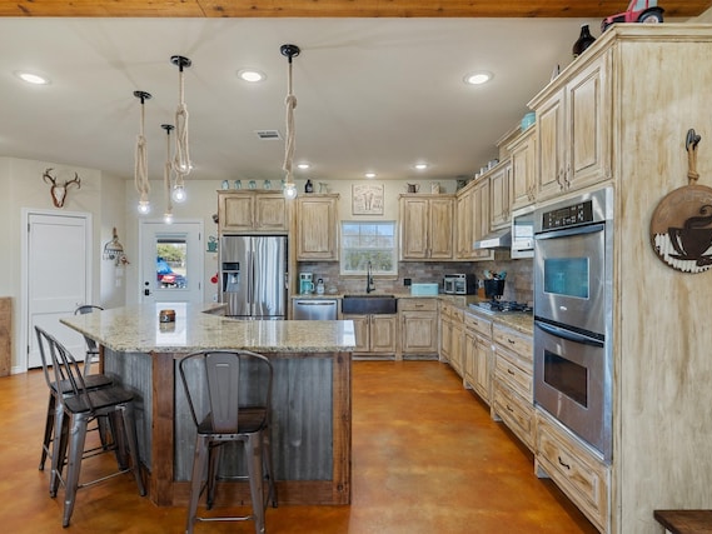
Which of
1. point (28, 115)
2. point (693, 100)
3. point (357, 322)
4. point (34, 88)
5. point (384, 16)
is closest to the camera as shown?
point (693, 100)

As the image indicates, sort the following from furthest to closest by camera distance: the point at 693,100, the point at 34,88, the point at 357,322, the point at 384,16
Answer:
the point at 357,322 > the point at 34,88 > the point at 384,16 > the point at 693,100

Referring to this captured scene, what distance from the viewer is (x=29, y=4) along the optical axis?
80.4 inches

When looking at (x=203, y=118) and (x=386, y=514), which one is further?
(x=203, y=118)

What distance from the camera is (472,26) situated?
2257 millimetres

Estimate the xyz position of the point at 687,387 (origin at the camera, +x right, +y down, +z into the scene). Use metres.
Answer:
(1.44, 0.52, 1.74)

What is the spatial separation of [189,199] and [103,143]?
1855mm

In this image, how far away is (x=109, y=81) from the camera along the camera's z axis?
2915 mm

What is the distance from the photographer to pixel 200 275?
619 cm

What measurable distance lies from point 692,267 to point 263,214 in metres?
4.75

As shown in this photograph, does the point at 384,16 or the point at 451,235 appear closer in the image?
the point at 384,16

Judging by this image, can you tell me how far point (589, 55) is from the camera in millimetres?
1871

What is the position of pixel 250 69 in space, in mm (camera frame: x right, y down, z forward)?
(-711, -1336, 2719)

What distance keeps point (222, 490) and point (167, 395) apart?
62 centimetres

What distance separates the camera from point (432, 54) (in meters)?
2.54

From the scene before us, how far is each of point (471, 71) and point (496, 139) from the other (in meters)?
1.60

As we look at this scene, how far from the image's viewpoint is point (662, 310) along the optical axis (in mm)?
1747

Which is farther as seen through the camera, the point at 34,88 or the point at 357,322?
the point at 357,322

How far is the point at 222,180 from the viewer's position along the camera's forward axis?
20.4 ft

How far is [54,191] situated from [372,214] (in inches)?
169

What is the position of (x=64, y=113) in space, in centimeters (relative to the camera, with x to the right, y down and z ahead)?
(-255, -134, 352)

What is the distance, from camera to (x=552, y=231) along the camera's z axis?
88.1 inches

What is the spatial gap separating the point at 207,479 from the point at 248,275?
11.5ft
